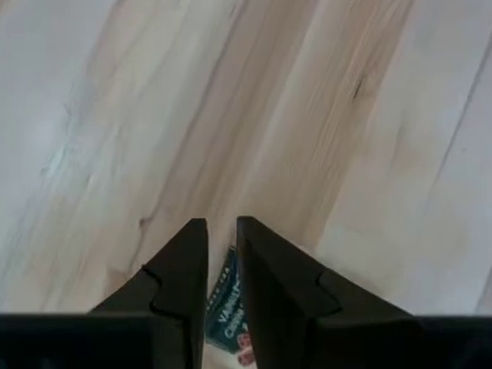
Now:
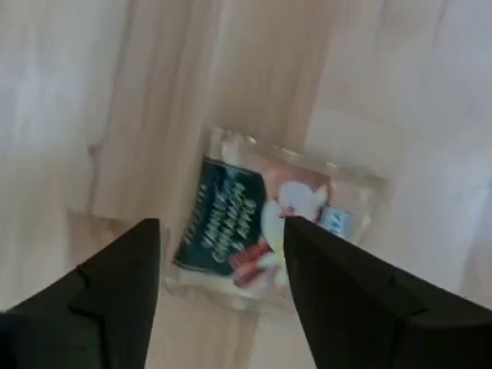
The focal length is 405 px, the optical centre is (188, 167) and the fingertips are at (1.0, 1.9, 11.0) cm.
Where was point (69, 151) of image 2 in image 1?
[123, 222]
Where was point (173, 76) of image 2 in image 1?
[218, 174]
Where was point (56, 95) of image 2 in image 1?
[122, 176]
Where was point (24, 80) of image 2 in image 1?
[101, 157]
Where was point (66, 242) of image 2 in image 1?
[102, 293]
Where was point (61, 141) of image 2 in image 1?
[119, 213]
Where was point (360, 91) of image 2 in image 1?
[369, 212]
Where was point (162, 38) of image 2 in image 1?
[215, 143]
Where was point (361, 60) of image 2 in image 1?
[373, 187]
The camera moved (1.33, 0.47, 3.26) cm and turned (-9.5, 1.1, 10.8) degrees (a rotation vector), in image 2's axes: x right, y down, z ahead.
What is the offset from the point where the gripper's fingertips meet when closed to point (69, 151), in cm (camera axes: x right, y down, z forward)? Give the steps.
Match in image 1: (123, 222)
Lens distortion: small
With the camera's turn undone = (123, 222) rotated by (9.5, -1.1, -10.8) degrees = (121, 167)
Shift in x = 121 − 69 = 52 px
Pixels from centre = 121 − 188 = -67 px
Depth = (focal length × move right − pixels from centre × move ahead) / shift = (405 × 1.33 − (-67) × 3.26) / 52 = (538.65 − (-218.42)) / 52 = 757.07 / 52 = 14.6 cm
Right of the camera = (x − centre x) × depth / focal length = (69 − 188) × 14.6 / 405 = -4.3 cm
Down from the camera = (y − centre y) × depth / focal length = (151 − 167) × 14.6 / 405 = -0.6 cm
Offset = (right, down, depth) − fingertips = (-4.3, -0.6, 14.6) − (1.0, 1.9, 11.0) = (-5.3, -2.5, 3.6) cm
Between the fingers? no
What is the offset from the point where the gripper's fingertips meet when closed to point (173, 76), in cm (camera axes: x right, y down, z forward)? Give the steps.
Match in image 1: (218, 174)
Lens distortion: small
With the camera's turn undone = (218, 174) rotated by (9.5, -1.1, -10.8) degrees = (205, 102)
Shift in x = 205 − 173 = 32 px
Pixels from centre = 205 − 188 = 17 px
Depth = (focal length × move right − pixels from centre × move ahead) / shift = (405 × 1.33 − 17 × 3.26) / 32 = (538.65 − 55.42) / 32 = 483.23 / 32 = 15.1 cm
Right of the camera = (x − centre x) × depth / focal length = (173 − 188) × 15.1 / 405 = -0.6 cm
Down from the camera = (y − centre y) × depth / focal length = (76 − 167) × 15.1 / 405 = -3.4 cm
Offset = (right, down, depth) − fingertips = (-0.6, -3.4, 15.1) − (1.0, 1.9, 11.0) = (-1.6, -5.3, 4.1) cm
Between the fingers? no
